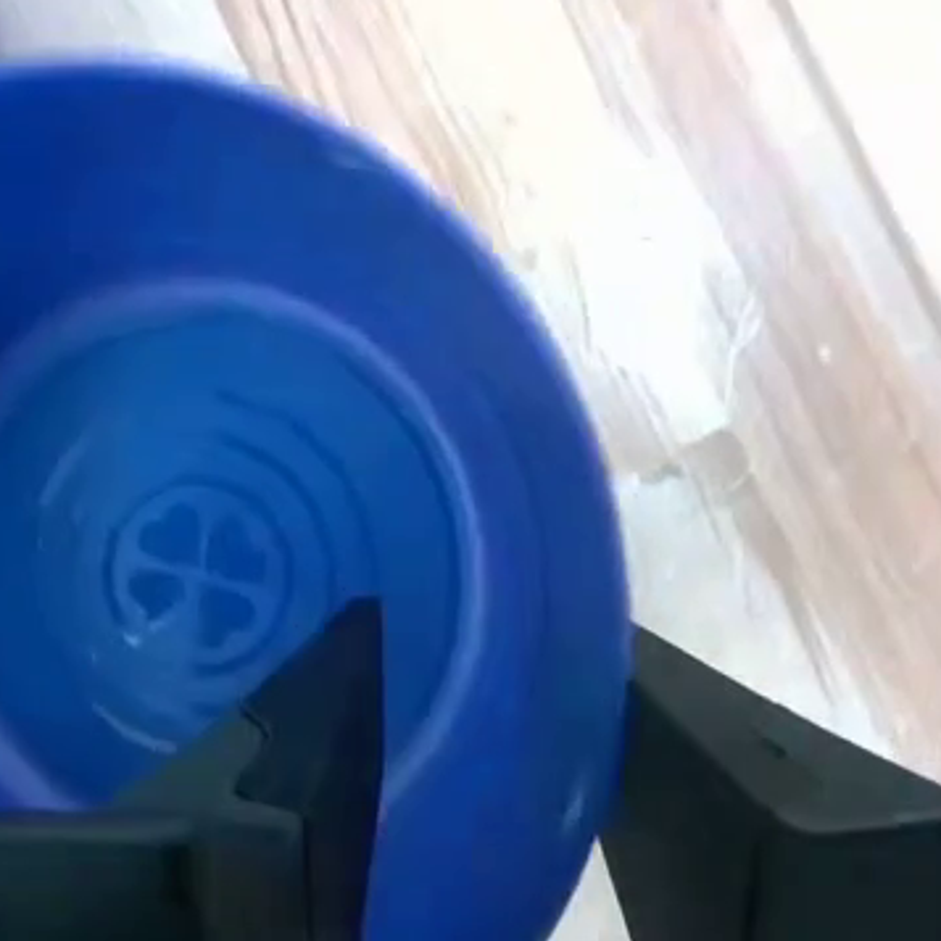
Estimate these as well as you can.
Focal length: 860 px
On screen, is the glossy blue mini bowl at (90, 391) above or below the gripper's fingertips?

above

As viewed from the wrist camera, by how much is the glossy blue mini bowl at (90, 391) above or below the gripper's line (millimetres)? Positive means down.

-23

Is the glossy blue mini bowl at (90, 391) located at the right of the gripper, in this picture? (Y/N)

N

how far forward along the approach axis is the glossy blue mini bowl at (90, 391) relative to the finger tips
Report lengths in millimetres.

27

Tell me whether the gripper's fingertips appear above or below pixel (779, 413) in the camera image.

below

